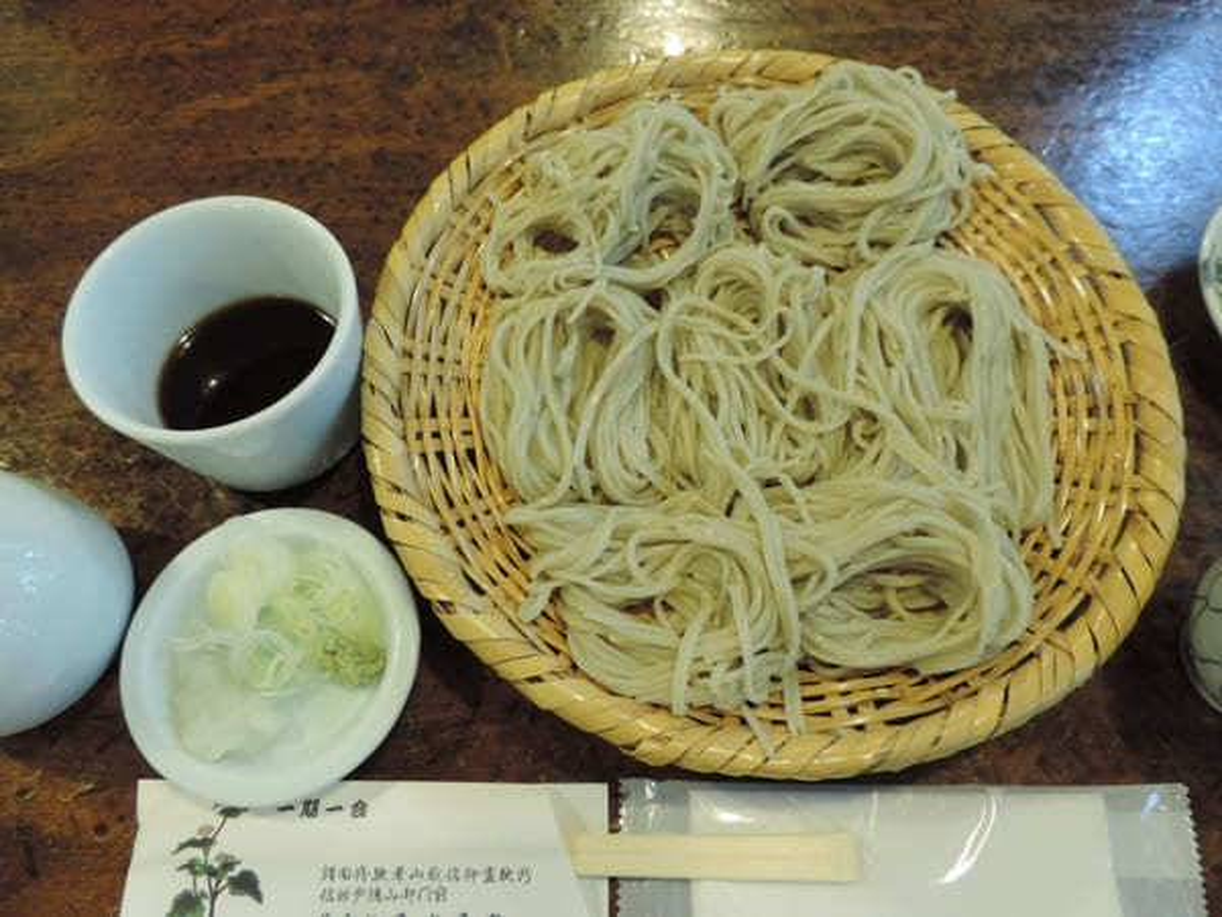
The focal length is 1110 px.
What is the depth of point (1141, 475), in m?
0.324
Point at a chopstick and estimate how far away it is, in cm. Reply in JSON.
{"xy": [717, 856], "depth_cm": 30.3}
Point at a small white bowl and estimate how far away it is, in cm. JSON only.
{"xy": [298, 748], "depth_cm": 30.8}
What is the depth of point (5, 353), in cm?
38.5
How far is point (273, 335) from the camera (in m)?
0.345
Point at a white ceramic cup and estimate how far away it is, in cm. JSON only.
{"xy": [186, 294], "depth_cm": 33.3}
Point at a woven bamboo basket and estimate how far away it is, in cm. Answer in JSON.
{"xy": [840, 712], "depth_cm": 31.1}
